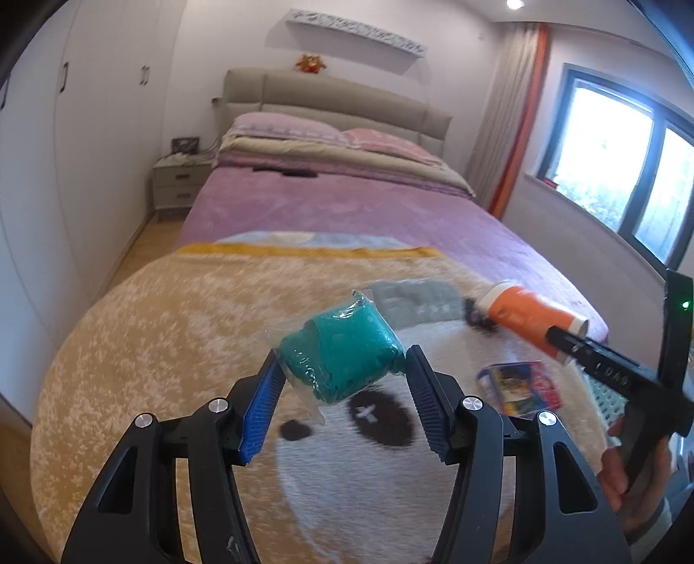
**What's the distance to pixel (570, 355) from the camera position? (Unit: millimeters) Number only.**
162

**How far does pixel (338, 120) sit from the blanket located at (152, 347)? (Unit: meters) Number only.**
1.976

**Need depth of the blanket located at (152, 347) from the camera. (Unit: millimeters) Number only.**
161

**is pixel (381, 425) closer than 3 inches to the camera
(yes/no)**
No

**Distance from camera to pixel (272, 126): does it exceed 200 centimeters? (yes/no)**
No

